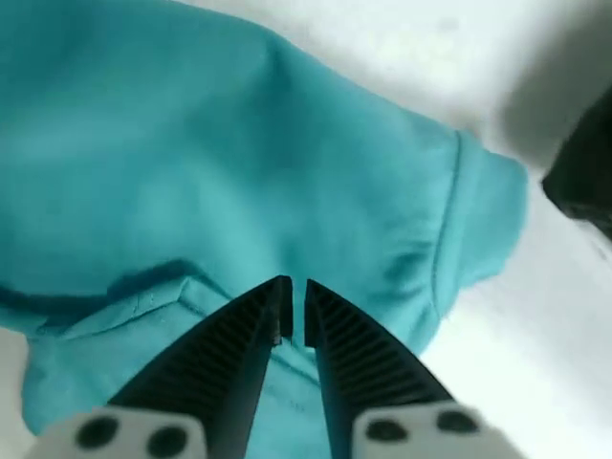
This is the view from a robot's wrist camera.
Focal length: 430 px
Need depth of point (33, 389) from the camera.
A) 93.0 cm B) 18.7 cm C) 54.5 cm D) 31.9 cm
B
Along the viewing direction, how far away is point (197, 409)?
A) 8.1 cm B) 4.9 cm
A
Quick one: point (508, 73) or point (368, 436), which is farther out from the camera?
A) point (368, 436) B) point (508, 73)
B
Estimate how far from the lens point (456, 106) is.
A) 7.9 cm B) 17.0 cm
B
